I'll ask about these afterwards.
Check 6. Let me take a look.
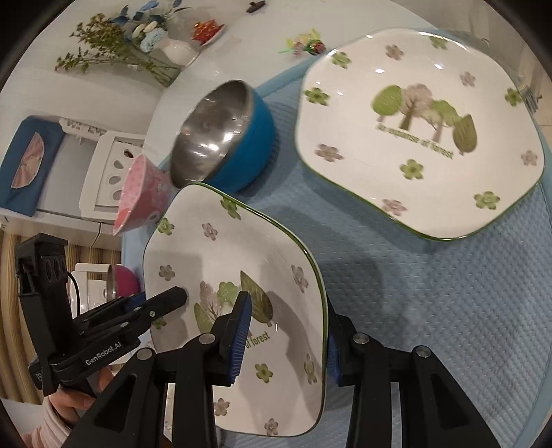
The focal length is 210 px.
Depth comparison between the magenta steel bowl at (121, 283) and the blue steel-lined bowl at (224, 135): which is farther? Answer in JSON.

{"value": "magenta steel bowl"}

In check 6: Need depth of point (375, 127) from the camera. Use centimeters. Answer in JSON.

{"value_cm": 12}

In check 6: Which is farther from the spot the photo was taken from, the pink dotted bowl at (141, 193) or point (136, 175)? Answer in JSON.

{"value": "point (136, 175)"}

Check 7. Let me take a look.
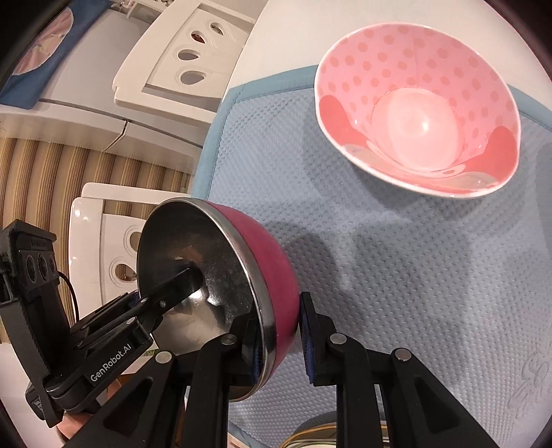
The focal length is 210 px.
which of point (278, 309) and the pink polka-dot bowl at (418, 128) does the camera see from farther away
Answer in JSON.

{"value": "pink polka-dot bowl at (418, 128)"}

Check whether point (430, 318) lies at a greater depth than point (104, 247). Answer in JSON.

{"value": false}

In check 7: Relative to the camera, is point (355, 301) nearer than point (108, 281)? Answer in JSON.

{"value": true}

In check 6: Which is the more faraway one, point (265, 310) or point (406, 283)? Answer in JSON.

{"value": "point (265, 310)"}

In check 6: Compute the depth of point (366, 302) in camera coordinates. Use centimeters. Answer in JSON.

{"value_cm": 12}

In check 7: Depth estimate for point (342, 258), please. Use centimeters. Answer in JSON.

{"value_cm": 15}

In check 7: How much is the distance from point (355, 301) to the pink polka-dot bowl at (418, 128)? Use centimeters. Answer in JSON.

{"value_cm": 14}

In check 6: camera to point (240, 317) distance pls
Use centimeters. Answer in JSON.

{"value_cm": 9}

